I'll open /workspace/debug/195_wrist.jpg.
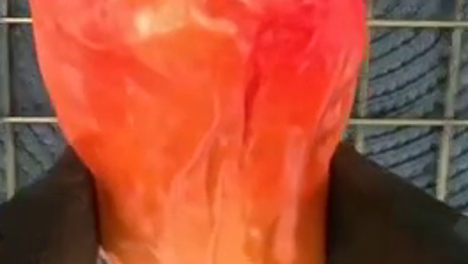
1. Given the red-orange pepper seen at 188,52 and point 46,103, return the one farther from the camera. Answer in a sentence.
It would be point 46,103.
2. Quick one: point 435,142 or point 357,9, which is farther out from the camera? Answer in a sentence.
Point 435,142, it's more distant.
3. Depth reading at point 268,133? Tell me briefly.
Approximately 90 millimeters.
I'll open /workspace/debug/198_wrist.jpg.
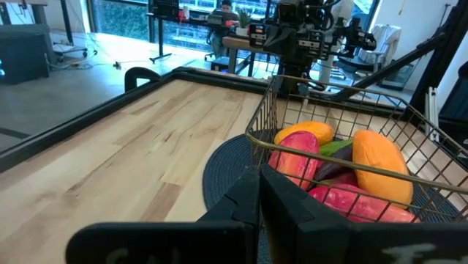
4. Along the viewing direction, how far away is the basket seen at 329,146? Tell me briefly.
Close to 406 millimeters.
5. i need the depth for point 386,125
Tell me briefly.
Roughly 639 millimeters from the viewpoint.
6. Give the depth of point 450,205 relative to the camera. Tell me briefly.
Depth: 361 millimeters.
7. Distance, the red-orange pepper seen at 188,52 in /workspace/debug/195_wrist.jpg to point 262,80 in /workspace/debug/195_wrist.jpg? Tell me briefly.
Around 12 millimeters, point to point.
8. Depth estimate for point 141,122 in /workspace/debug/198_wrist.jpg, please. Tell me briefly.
478 millimeters.
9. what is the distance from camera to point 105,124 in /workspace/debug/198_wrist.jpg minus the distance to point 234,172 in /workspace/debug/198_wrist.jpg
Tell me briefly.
Around 82 millimeters deeper.
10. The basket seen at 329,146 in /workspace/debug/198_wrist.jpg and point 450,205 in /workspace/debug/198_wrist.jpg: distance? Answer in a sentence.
I'd say 197 millimeters.
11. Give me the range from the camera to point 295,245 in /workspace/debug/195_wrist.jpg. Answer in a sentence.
The depth is 97 millimeters.
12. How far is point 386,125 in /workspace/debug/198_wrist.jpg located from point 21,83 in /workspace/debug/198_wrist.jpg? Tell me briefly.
Just about 3650 millimeters.
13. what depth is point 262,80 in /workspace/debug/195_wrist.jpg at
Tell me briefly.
Roughly 87 millimeters.
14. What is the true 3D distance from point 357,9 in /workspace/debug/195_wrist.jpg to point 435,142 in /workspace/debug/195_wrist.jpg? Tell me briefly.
Looks like 97 millimeters.
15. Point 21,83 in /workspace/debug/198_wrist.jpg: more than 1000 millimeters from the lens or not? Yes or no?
yes
